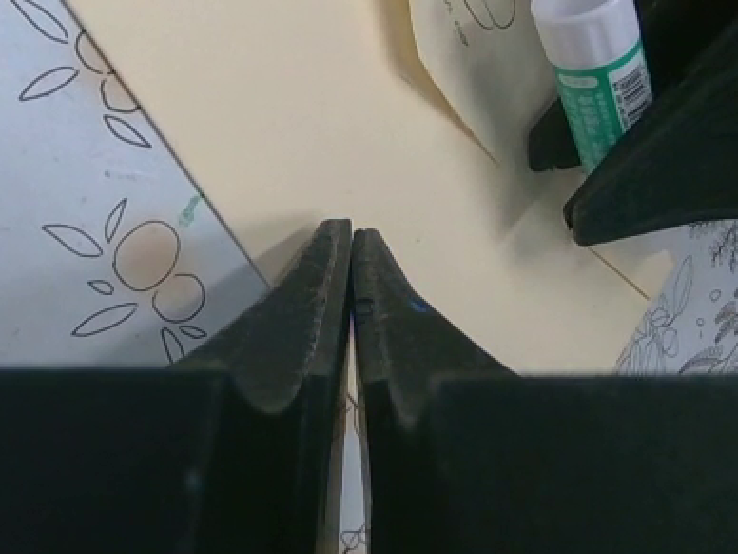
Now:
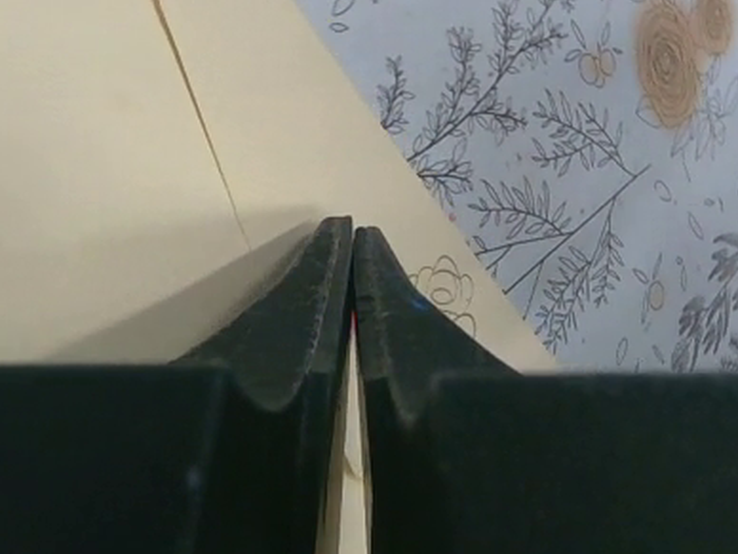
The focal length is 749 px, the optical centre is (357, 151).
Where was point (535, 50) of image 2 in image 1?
out of view
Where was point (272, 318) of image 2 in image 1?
on the gripper
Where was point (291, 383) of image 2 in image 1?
on the gripper
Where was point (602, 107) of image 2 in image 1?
out of view
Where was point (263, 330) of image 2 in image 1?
on the gripper
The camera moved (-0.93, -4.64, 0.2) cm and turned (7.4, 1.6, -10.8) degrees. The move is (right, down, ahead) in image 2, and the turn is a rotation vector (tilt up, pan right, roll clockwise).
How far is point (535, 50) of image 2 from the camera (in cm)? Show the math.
Match in image 1: out of view, so can't triangulate
Depth ≈ 20.2 cm
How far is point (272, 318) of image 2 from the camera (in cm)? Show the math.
Match in image 1: it moves with the camera, so can't triangulate
Depth ≈ 9.4 cm
